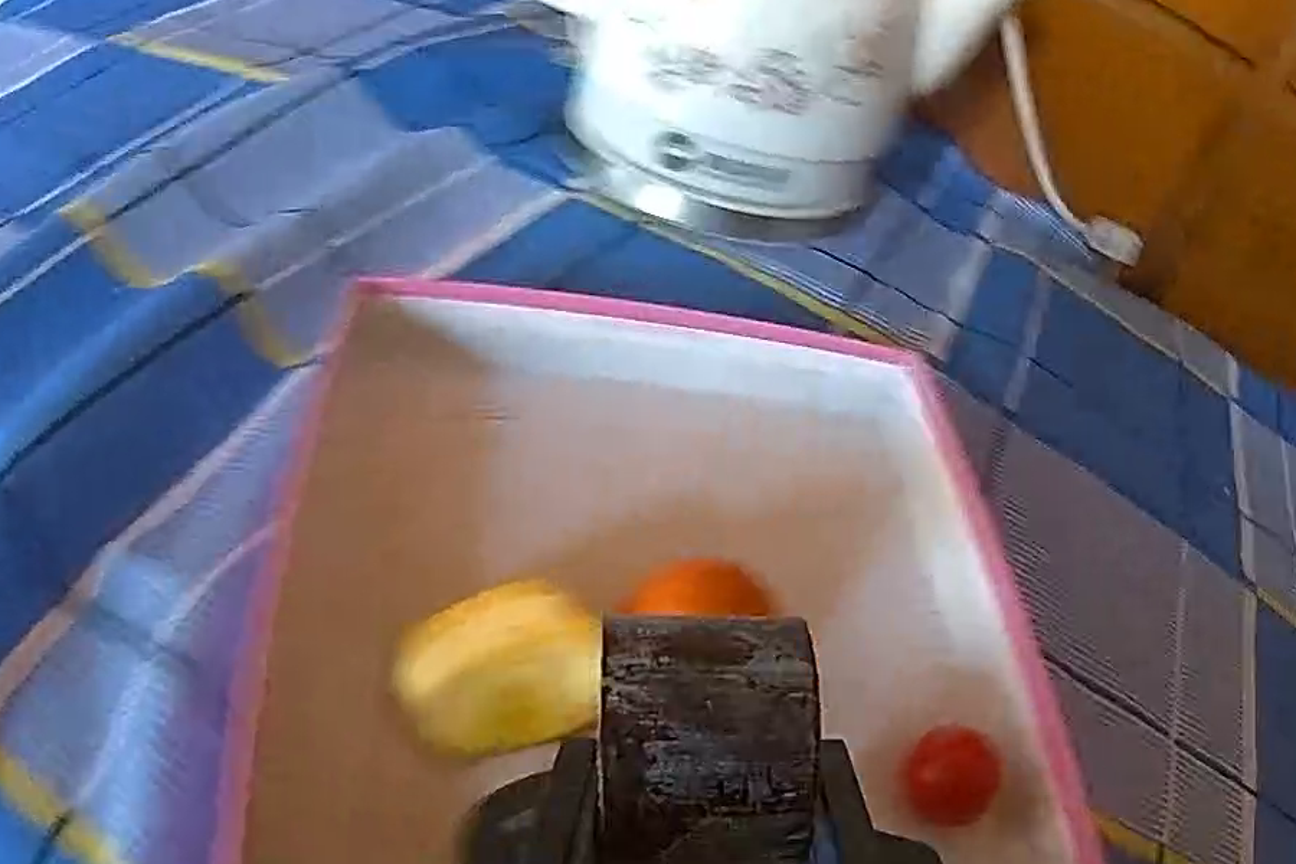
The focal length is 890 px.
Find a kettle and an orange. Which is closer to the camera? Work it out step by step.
Kettle: pixel (756, 30), depth ≈ 30.6 cm
Orange: pixel (684, 583), depth ≈ 19.9 cm
Compare the depths: 19.9 < 30.6
Closer: orange
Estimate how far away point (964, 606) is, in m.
0.25
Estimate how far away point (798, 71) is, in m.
0.32
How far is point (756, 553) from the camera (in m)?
0.26
